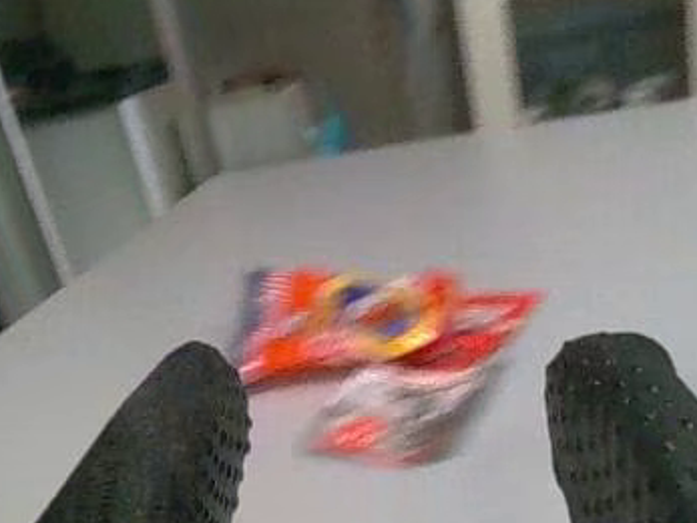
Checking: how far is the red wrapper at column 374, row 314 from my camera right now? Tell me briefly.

42.9 cm, roughly.

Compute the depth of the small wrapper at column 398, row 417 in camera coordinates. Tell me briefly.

About 34.8 cm from the camera.

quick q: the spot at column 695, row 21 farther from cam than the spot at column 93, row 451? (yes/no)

yes

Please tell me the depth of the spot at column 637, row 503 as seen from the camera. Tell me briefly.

It's 7.4 cm away.

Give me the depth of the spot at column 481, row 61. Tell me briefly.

115.2 cm from the camera.

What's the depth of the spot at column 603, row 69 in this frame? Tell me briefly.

115.7 cm from the camera.

